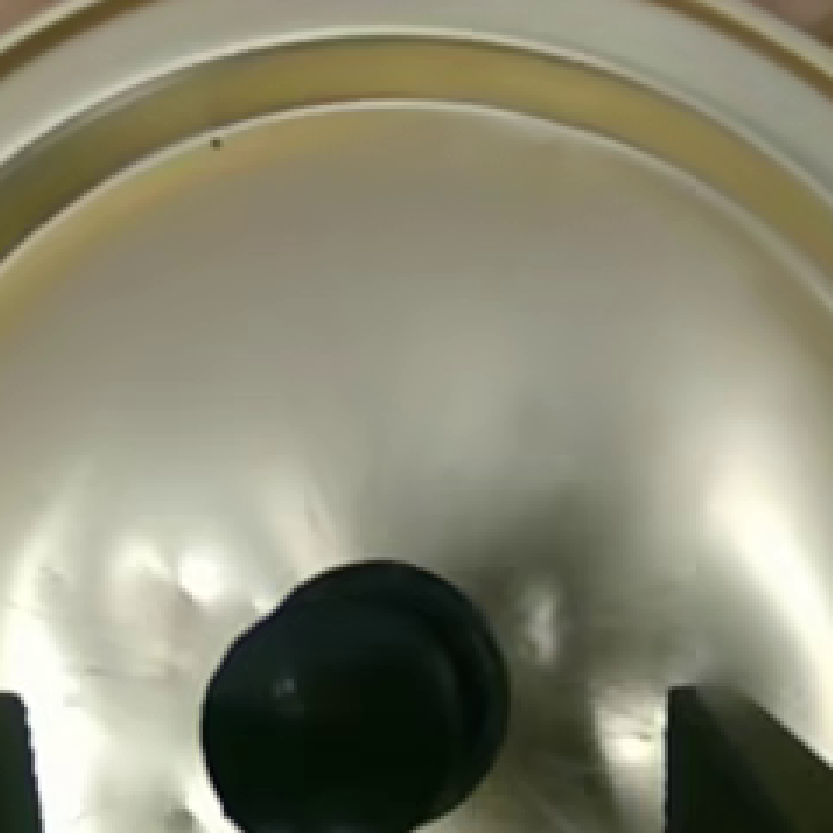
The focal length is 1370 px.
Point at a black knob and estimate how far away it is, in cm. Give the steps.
Location: (351, 715)
Edges: (217, 789), (487, 633)
Apparent size = √((487 - 217)² + (789 - 633)²) = 312 px
True size ≈ 3.0 cm
Depth = focal length × true size / apparent size = 1370 × 3.0 / 312 = 13.2 cm
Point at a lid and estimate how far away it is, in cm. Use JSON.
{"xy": [491, 260], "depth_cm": 15.4}
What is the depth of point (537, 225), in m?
0.15
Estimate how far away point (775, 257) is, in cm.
15.1
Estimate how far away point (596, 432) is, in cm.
14.9
